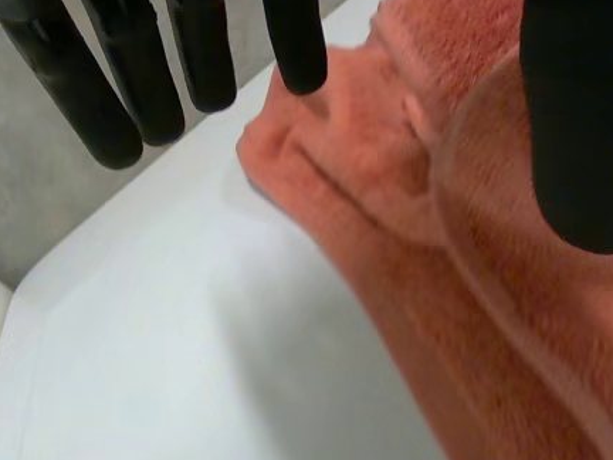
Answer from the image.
the point at (182, 307) distance to camera: 12.2 inches
real distance the point at (65, 273) to the point at (206, 334): 11.2 inches
the point at (58, 392) distance from viewpoint: 13.0 inches
